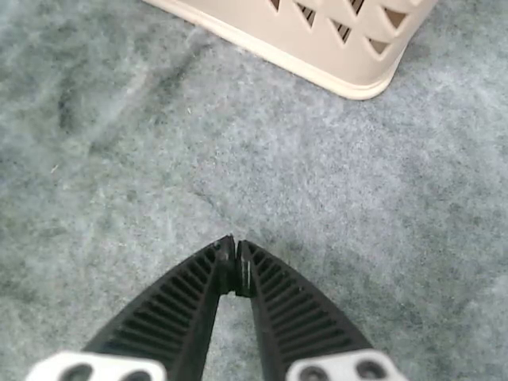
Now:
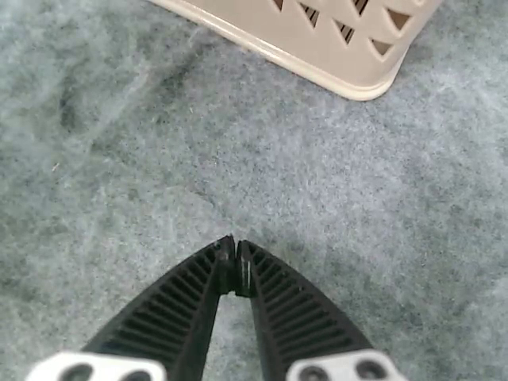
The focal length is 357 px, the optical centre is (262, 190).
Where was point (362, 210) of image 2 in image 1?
[361, 209]
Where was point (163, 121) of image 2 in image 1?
[161, 122]
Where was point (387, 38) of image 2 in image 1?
[384, 37]
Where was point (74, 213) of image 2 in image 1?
[73, 215]
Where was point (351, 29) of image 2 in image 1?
[348, 29]
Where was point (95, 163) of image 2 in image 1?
[94, 165]
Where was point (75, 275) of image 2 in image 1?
[74, 276]
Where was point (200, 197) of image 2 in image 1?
[199, 197]
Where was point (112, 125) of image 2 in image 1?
[110, 127]
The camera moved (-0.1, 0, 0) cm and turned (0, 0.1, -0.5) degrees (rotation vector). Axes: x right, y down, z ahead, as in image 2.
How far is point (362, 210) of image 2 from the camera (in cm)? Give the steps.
In image 1: (361, 209)
Lens distortion: small
Corrected for the turn = (361, 209) rotated by (0, -0.1, 0.5) degrees = (360, 210)
Parallax in x = 360 - 362 = -2 px, too small to triangulate
Estimated depth ≈ 15.9 cm
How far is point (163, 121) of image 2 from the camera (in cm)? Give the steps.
In image 1: (161, 122)
Lens distortion: small
Corrected for the turn = (161, 122) rotated by (0, -0.1, 0.5) degrees = (161, 121)
Parallax in x = 161 - 163 = -2 px, too small to triangulate
Estimated depth ≈ 16.3 cm
